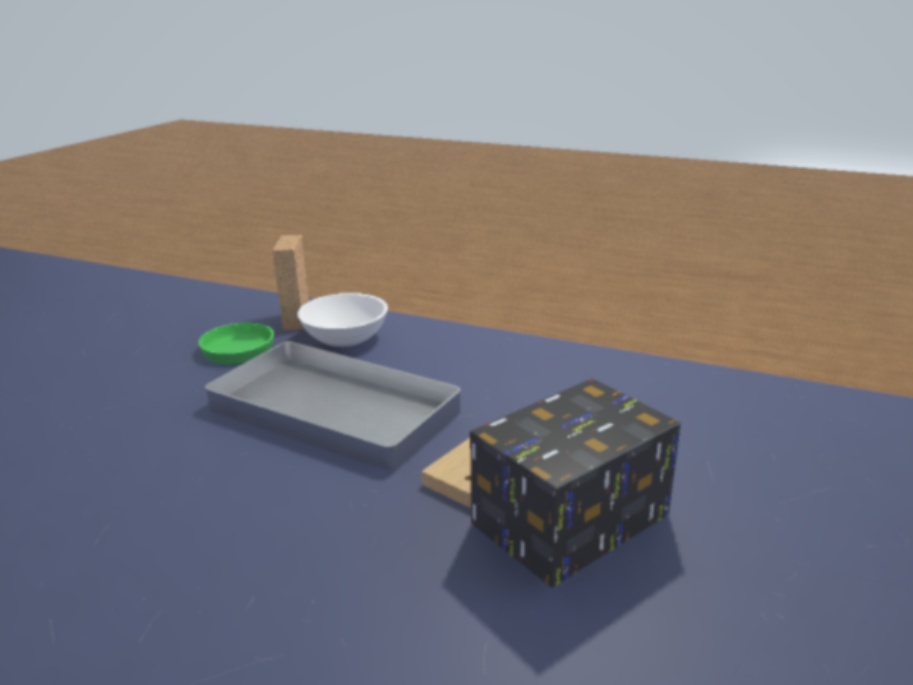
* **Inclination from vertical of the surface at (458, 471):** 89 degrees
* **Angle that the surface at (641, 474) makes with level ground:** 90 degrees
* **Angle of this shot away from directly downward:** 64 degrees
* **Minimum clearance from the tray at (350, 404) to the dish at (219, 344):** 1 inch
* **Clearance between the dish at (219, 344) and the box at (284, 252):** 1 inch
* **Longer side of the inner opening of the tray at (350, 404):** 8 inches
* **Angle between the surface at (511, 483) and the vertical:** 0 degrees
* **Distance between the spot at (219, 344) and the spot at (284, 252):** 5 inches
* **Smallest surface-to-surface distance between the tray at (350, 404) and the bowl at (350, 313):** 1 inch
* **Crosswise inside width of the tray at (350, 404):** 4 inches
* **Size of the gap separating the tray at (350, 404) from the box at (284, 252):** 3 inches
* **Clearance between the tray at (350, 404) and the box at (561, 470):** 4 inches
